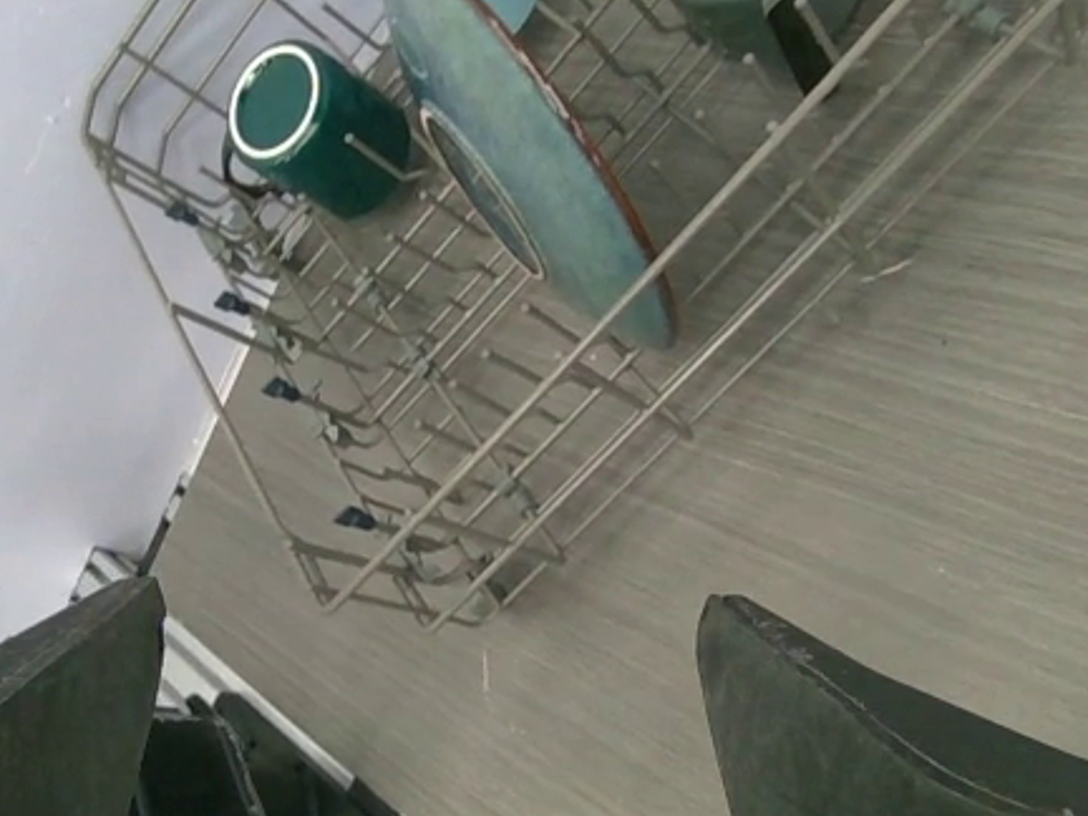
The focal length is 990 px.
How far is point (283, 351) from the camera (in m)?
0.63
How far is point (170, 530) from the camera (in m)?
0.76
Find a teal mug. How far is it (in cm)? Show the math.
Pixel: (298, 107)
Opposite edges: (231, 105), (408, 153)
Span in pixels = sqrt((408 - 231)**2 + (153 - 105)**2) = 183 px
Real span ~ 11.2 cm
Distance = focal length * real span / span in pixels = 990 * 11.2 / 183 = 60.6 cm
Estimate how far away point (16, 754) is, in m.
0.10
